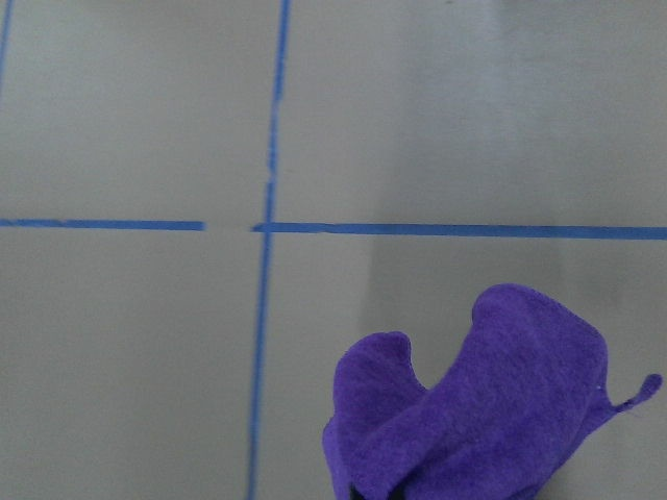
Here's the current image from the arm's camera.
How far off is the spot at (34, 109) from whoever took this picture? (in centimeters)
Around 59.5 centimeters.
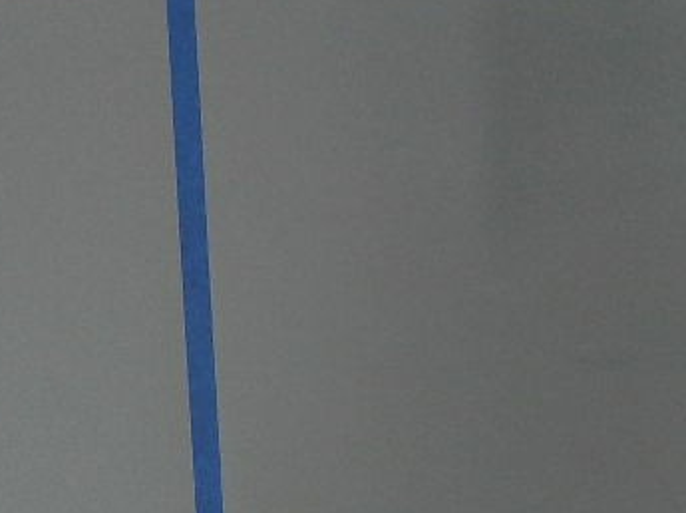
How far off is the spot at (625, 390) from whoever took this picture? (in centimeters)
Around 35.4 centimeters.
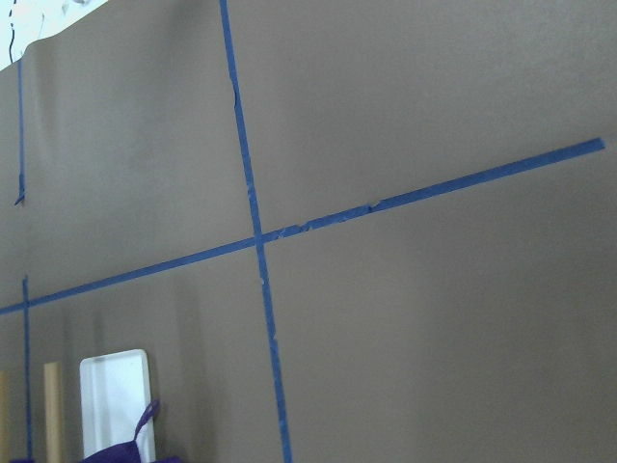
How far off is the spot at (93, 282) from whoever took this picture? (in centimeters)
Around 58.8 centimeters.
